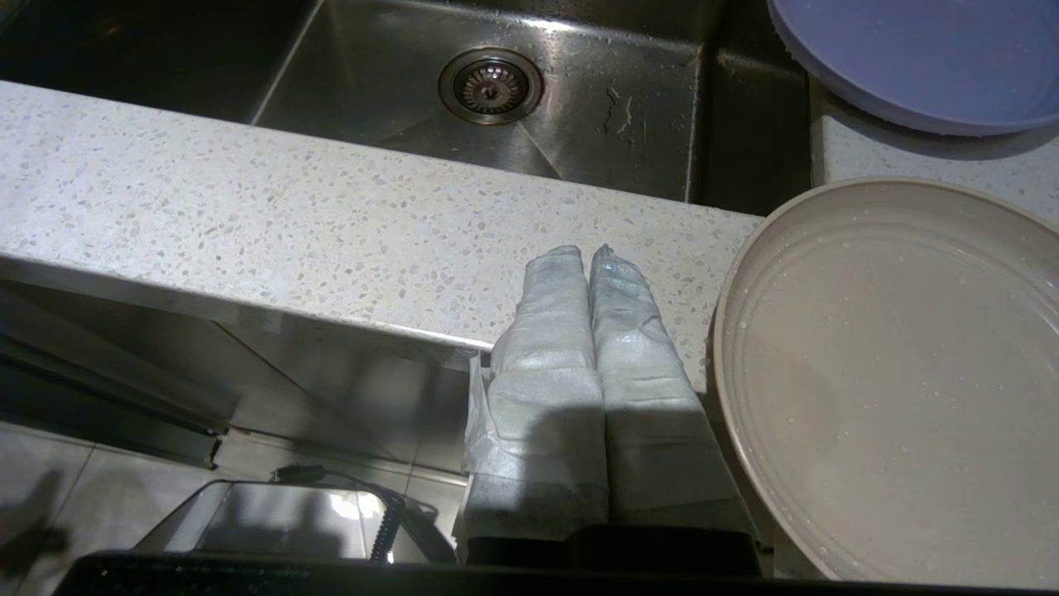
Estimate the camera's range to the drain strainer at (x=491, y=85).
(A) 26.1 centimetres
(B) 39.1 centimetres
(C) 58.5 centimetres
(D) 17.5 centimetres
C
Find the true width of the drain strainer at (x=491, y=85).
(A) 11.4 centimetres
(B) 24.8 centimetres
A
